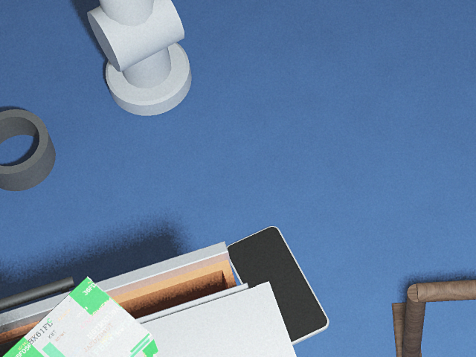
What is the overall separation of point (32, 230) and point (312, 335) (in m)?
0.396

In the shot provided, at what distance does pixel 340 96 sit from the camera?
173.6cm

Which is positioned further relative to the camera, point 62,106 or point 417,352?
point 62,106

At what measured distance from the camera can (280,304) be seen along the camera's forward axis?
158.8 centimetres

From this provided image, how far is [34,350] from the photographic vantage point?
2.625 ft

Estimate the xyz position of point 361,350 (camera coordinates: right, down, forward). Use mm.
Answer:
(151, 210, 1559)

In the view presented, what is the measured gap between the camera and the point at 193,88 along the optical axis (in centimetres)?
176.2

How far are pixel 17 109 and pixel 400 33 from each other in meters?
0.537

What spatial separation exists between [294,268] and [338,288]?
61 mm

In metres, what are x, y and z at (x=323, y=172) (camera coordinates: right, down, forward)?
(0.112, -0.008, 1.682)

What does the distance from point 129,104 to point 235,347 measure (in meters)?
0.764

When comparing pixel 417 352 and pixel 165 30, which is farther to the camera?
pixel 165 30

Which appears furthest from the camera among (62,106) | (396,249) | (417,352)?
(62,106)

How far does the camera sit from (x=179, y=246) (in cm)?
164.7

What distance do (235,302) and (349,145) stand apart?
69.7 centimetres

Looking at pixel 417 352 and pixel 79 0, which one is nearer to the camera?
pixel 417 352

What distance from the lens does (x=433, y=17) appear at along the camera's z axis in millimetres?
1786

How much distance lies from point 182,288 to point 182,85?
22.63 inches

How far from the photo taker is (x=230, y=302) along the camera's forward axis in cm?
103.3

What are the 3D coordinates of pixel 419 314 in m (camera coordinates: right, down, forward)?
(0.195, 0.146, 1.374)

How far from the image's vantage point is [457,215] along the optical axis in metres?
1.636

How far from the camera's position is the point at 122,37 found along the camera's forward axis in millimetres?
1609

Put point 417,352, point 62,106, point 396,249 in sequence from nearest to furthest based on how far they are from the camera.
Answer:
point 417,352 < point 396,249 < point 62,106
